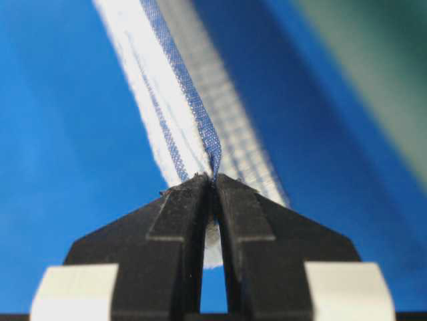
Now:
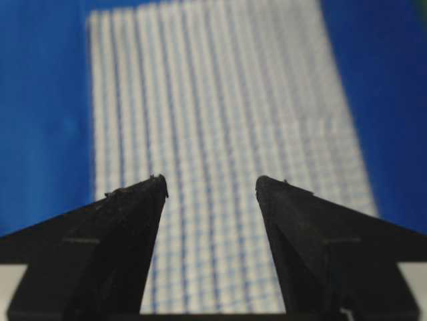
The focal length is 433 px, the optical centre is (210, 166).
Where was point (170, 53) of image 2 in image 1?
out of view
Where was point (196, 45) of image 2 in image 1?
out of view
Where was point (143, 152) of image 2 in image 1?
out of view
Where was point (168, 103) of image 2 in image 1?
out of view
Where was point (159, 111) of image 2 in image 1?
out of view
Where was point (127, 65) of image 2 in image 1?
out of view
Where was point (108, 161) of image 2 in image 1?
out of view
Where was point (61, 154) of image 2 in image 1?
out of view
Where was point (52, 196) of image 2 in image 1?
out of view
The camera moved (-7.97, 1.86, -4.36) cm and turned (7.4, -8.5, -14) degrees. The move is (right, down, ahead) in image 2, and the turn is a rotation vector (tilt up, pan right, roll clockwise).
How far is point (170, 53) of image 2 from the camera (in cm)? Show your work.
Same point in image 1: out of view, so can't triangulate
Depth ~ 41.7 cm
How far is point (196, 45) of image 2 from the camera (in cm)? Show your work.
Same point in image 1: out of view, so can't triangulate
Depth ~ 42.2 cm
